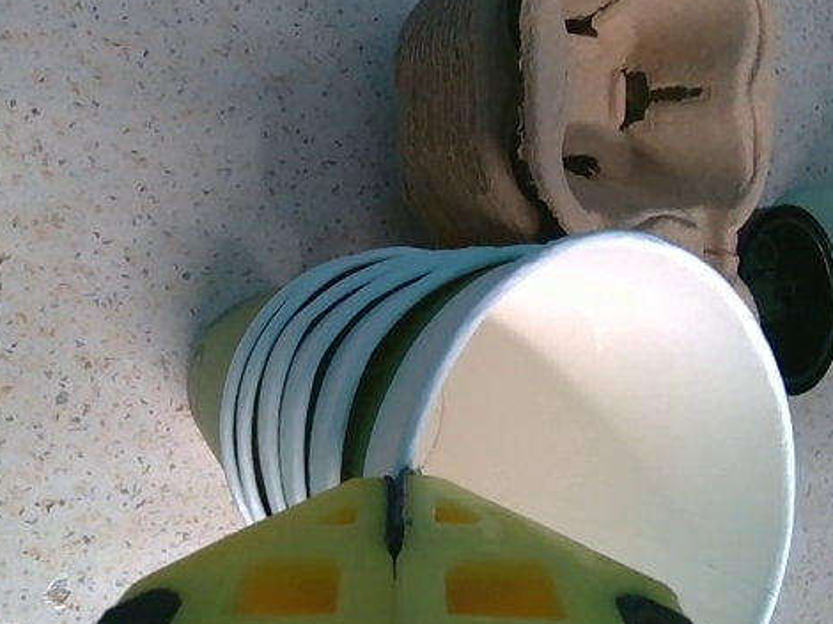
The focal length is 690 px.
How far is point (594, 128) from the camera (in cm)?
25.0
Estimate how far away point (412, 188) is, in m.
0.26
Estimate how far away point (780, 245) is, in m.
0.34
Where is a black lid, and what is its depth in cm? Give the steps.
Location: (789, 268)
Endpoints: (764, 207), (829, 367)
Apparent size = √((829 − 764)² + (367 − 207)²) = 173 px
Physical size ≈ 8.5 cm
Depth = focal length × physical size / apparent size = 690 × 8.5 / 173 = 33.9 cm
